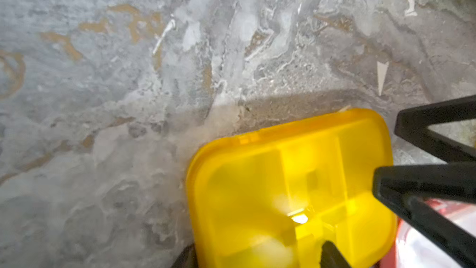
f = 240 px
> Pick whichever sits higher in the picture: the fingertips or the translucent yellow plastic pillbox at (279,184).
the translucent yellow plastic pillbox at (279,184)
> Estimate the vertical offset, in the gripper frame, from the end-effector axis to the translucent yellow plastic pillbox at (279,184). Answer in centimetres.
2.7 cm up
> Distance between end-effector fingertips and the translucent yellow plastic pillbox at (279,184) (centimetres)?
roughly 2.9 cm
